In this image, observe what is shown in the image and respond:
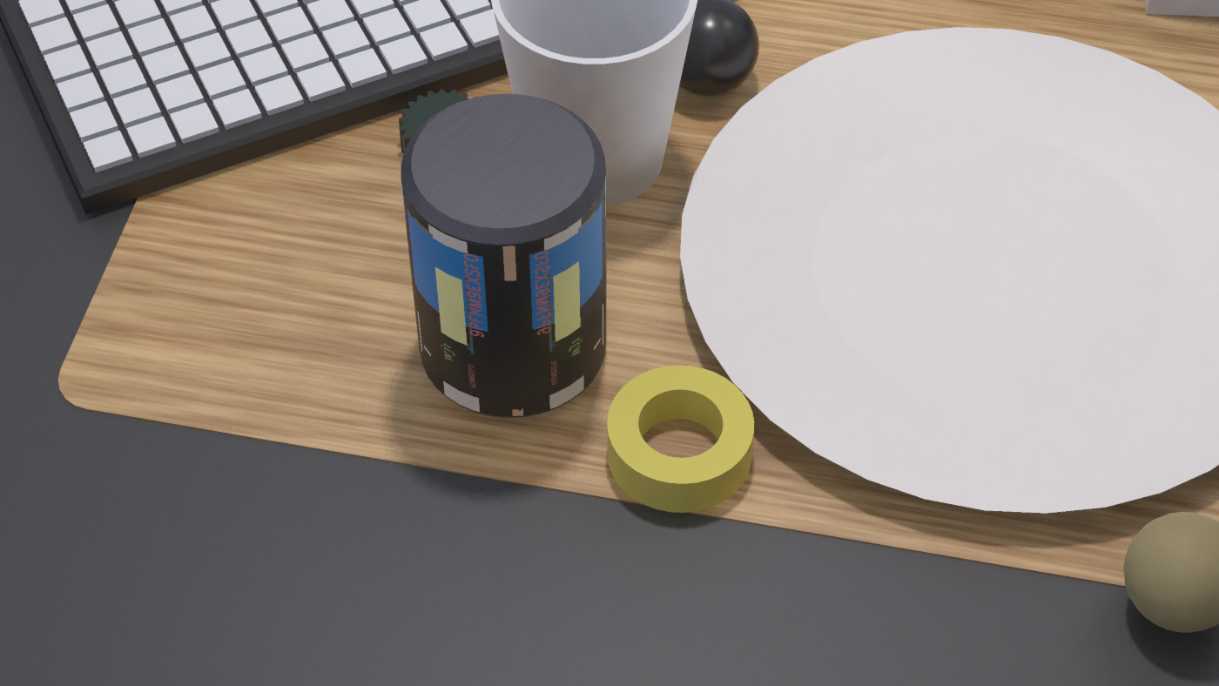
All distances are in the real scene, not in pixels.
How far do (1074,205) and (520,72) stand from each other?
0.239 meters

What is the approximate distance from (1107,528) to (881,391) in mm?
100

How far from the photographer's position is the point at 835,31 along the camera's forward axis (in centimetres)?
101.6

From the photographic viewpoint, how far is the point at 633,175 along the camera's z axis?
93.9cm

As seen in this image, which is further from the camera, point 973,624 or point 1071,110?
point 1071,110

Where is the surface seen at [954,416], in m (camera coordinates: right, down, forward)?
(0.133, 0.028, 0.875)

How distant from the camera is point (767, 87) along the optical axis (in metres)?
0.973

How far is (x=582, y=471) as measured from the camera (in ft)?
2.845

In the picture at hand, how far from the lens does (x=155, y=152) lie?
3.121 ft

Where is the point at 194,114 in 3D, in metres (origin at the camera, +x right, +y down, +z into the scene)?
(-0.175, -0.097, 0.961)

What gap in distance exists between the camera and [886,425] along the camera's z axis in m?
0.867

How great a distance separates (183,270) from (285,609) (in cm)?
17.1

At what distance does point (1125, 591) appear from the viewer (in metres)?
0.834

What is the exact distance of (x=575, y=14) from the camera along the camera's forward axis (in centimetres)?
94.6

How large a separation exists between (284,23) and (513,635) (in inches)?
12.56

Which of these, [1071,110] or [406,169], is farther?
[1071,110]

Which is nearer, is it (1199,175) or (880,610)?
(880,610)
